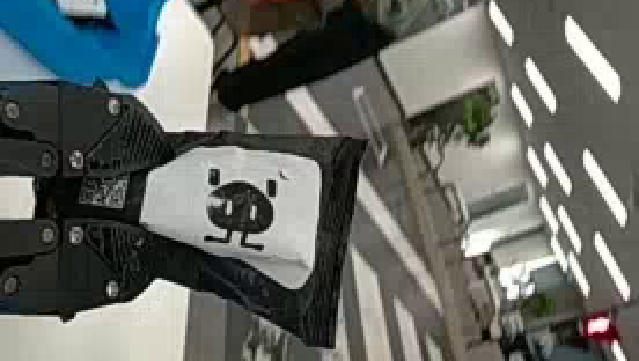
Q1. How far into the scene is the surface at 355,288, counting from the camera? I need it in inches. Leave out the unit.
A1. 145.6

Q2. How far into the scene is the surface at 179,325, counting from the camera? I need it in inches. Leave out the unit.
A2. 20.8

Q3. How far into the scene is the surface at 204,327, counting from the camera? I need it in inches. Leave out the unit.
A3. 74.1

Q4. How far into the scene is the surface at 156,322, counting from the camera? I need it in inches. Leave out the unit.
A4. 19.6

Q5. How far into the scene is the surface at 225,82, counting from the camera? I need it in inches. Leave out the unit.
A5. 85.8

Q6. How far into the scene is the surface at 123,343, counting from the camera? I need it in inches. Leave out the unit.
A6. 17.7

